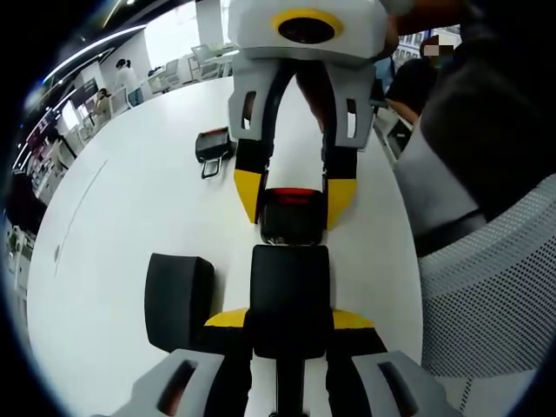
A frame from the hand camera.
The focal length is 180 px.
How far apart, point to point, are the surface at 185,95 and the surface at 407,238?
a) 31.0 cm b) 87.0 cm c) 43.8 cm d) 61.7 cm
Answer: d)
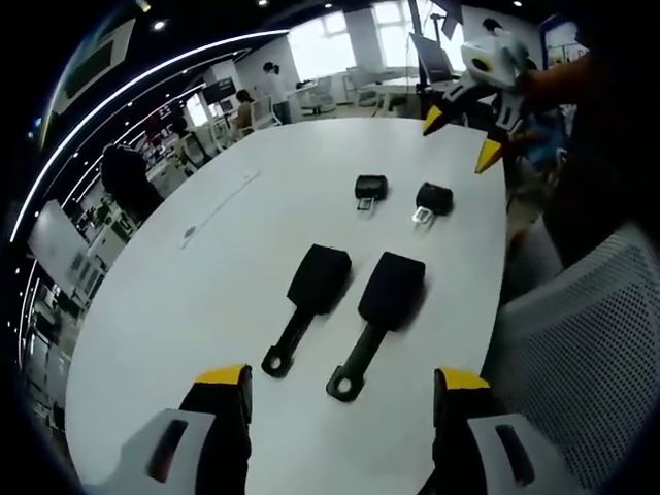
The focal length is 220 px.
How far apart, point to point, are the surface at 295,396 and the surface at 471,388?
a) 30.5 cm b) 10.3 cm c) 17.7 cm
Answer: c)
